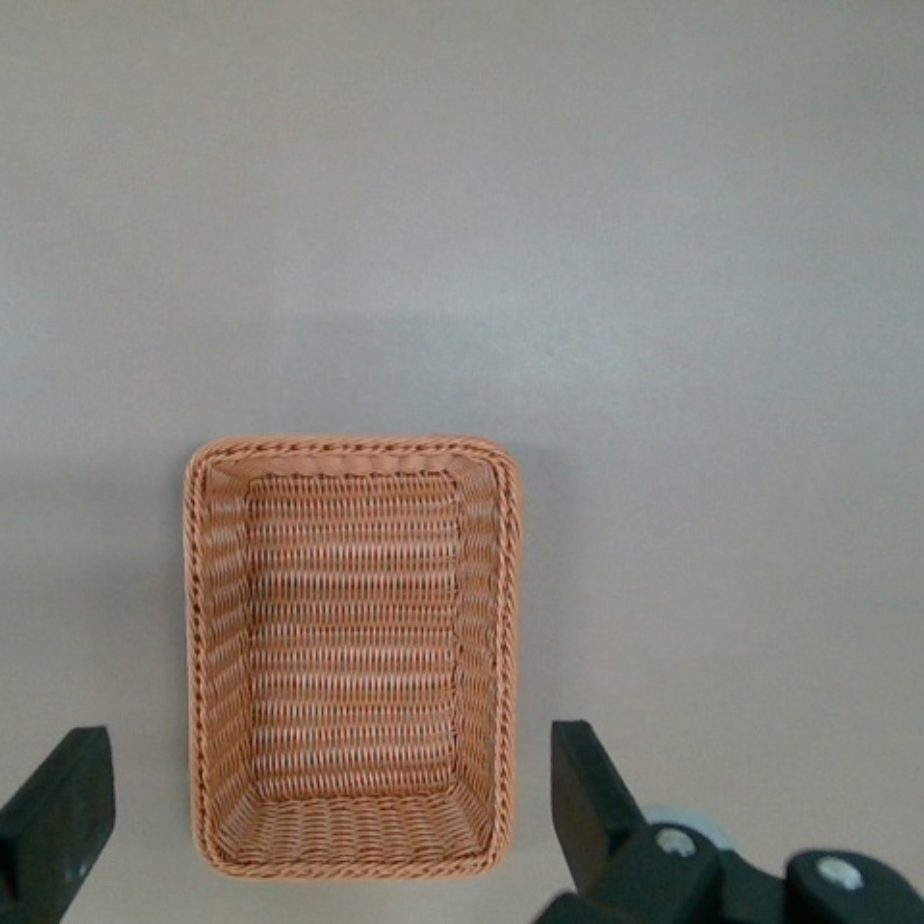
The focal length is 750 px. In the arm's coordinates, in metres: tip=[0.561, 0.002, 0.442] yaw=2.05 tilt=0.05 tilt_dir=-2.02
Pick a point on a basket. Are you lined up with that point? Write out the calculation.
Basket: at (353, 563)
Going straight down, the gripper lands at: (378, 497)
Error right in the picture ≈ -0.022 m
Error up in the picture ≈ -0.053 m
Picture right, in the arm's axes = (cos(yaw), sin(yaw)) = (cos(2.05), sin(2.05)) = (-0.461, 0.887)
Picture up, in the arm's axes = (-sin(yaw), cos(yaw)) = (-0.887, -0.461)
Move = error right × picture right + error up × picture up = -0.022 × (-0.461, 0.887) + (-0.053) × (-0.887, -0.461) = (0.057, 0.005) m
Target = tip + move = (0.561, 0.002) + (0.057, 0.005) = (0.618, 0.007) m
Distance to move = √(0.057² + 0.005²) = 0.057 m
Lined up (within 0.02 m)? 0.057 ≥ 0.02, so no
